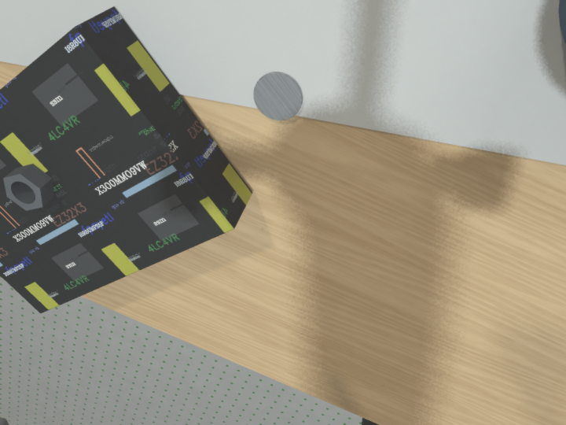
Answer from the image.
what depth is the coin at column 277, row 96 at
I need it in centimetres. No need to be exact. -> 24 cm
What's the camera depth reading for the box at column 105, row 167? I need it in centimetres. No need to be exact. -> 24 cm
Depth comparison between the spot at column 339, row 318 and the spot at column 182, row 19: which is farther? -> The spot at column 339, row 318
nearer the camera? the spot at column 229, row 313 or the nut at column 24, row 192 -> The nut at column 24, row 192
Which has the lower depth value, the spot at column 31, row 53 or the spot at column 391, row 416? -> The spot at column 31, row 53
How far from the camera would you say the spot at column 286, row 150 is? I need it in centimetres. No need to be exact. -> 26 cm
